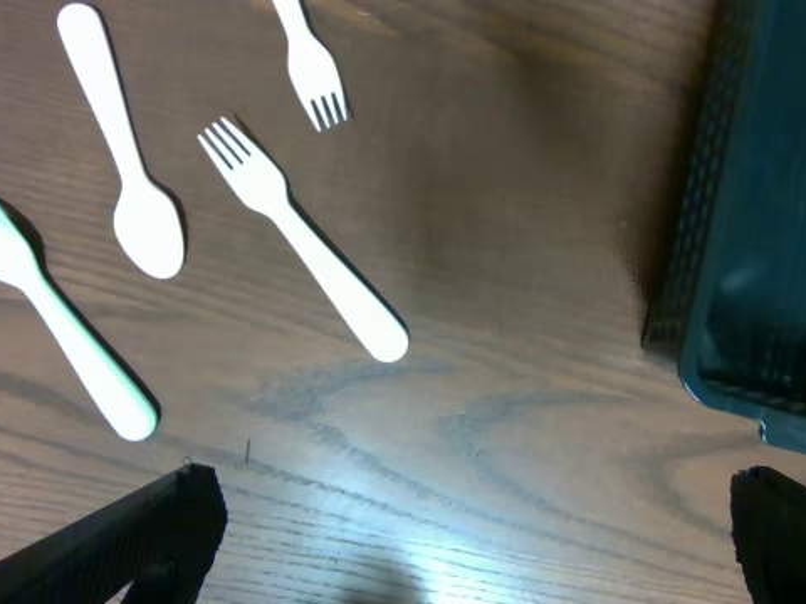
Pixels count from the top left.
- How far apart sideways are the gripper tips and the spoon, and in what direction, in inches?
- 6.9 inches to the left
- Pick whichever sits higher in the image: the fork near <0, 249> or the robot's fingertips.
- the fork near <0, 249>
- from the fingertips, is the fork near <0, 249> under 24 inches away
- yes
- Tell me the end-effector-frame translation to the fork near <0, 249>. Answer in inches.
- 9.8 inches to the left, 1.1 inches down, 7.8 inches forward
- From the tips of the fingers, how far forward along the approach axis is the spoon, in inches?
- 8.5 inches
